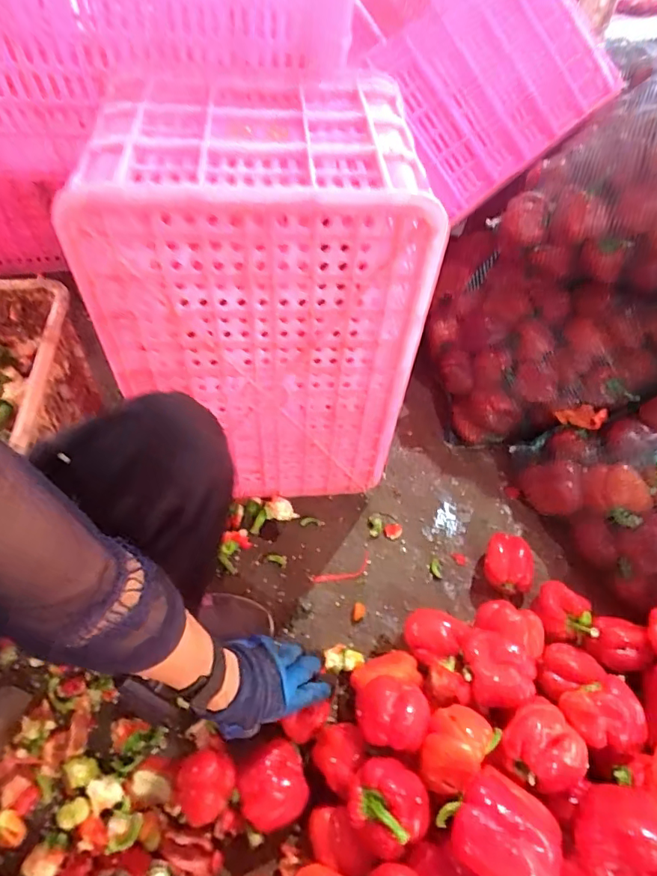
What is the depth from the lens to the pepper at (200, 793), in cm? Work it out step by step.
Edge pixels: (204, 748), (204, 827)
Real size parallel to the image plane ≈ 8.7 cm
Size in the image = 827 - 748 = 79 px
Focal length ≈ 490 px
Distance from the camera = focal length × real size / size in the image = 490 × 8.7 / 79 = 54.0 cm
